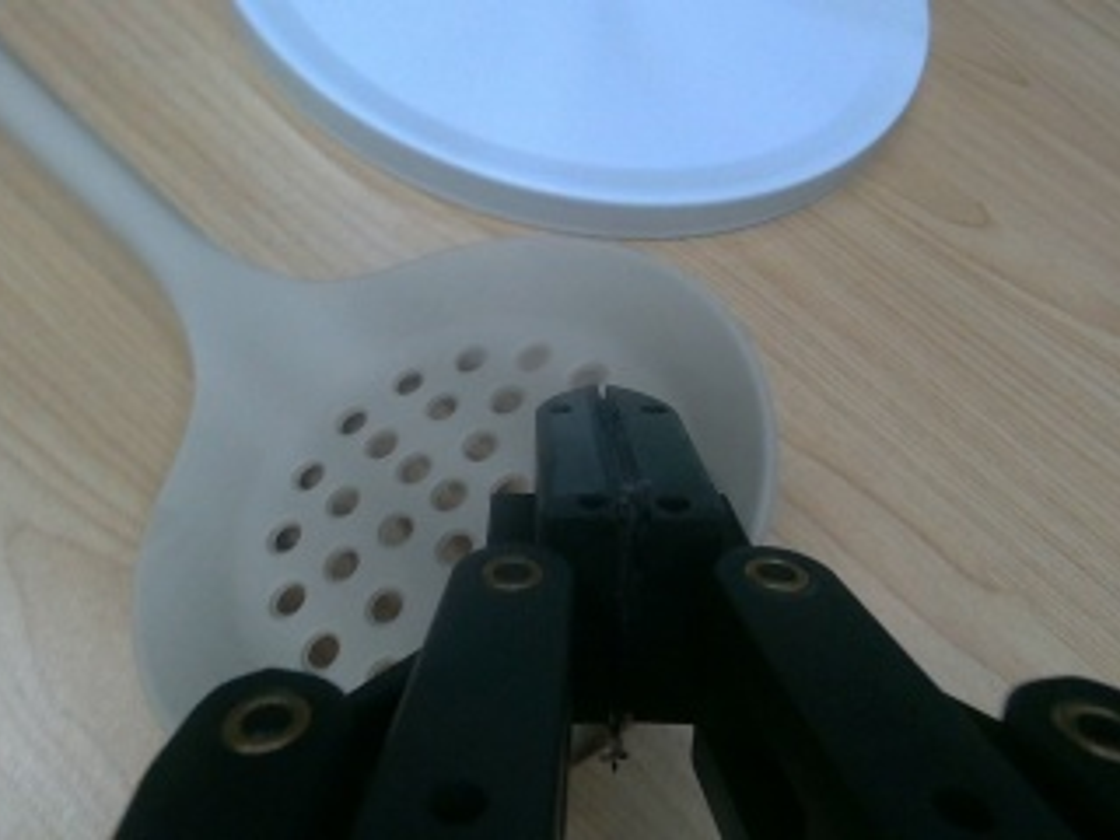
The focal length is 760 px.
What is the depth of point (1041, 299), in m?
0.199
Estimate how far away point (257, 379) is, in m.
0.149
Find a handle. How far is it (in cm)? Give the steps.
Pixel: (162, 246)
Opposite edges: (34, 152), (73, 112)
Apparent span = sqrt((73 - 34)^2 + (152 - 112)^2) = 56 px
Physical span: about 1.3 cm
Distance = focal length * physical span / apparent span = 760 * 1.3 / 56 = 17.6 cm
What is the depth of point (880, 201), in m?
0.205
